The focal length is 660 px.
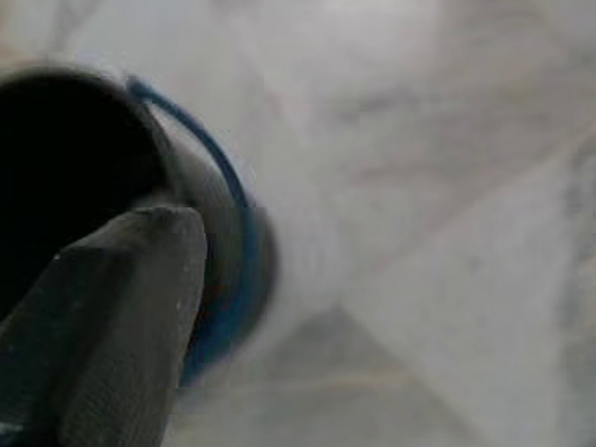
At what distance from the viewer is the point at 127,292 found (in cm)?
7.2

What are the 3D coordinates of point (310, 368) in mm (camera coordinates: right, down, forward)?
(15, 155, 719)

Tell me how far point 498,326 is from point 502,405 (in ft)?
0.249

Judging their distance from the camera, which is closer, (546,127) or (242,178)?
(546,127)

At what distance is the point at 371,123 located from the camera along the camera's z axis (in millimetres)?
746

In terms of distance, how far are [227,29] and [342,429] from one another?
499 millimetres

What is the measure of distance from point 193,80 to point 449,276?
40.5 cm

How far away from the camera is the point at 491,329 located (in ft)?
2.158

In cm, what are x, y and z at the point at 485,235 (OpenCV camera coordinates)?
(19.5, 1.4, 67.7)

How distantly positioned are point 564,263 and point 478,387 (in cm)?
15.1

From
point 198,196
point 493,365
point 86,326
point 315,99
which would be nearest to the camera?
point 86,326

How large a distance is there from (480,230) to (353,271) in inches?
5.60

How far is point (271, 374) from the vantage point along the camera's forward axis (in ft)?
2.407

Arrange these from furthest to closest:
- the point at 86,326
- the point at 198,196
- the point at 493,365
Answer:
1. the point at 493,365
2. the point at 198,196
3. the point at 86,326

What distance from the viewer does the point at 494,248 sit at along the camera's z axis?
670 millimetres

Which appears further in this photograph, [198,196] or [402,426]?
[402,426]

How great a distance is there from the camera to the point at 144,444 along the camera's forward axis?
79mm

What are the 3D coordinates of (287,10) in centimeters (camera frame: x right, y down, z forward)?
(-1.3, -26.4, 81.7)

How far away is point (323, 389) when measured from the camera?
0.710m

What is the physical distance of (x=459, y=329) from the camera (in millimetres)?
669

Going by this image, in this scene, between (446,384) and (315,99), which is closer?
(446,384)

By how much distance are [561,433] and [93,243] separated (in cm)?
63.5

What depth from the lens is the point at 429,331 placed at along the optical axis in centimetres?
68.0
